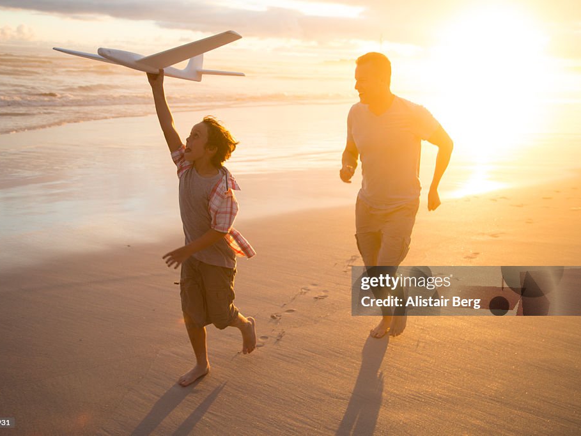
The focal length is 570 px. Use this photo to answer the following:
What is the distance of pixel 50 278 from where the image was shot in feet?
16.5

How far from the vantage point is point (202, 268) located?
3.35 meters

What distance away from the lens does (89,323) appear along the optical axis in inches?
163

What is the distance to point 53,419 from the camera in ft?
10.0

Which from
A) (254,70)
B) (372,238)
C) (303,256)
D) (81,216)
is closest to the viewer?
(372,238)

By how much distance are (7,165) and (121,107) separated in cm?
1136

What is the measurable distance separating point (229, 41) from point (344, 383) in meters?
2.10

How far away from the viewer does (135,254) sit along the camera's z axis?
225 inches

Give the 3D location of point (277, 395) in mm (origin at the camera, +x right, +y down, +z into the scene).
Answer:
(-75, 1036, 3306)

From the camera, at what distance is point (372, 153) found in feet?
12.9

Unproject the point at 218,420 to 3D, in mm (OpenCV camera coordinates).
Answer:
(-393, 1103, 3076)

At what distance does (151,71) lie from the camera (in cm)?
336

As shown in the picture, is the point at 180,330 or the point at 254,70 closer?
the point at 180,330

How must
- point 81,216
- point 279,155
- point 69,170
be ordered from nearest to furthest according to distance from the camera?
point 81,216
point 69,170
point 279,155

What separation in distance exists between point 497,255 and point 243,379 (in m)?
3.26

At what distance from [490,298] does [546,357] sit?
0.96m

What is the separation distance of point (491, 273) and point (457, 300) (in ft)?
2.59

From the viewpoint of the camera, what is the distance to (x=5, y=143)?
40.4 feet

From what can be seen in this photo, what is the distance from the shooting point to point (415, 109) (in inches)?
153

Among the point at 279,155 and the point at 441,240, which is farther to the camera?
the point at 279,155

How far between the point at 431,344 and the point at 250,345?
4.12 ft

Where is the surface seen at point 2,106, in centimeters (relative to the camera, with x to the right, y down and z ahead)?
(-965, -374, 1895)
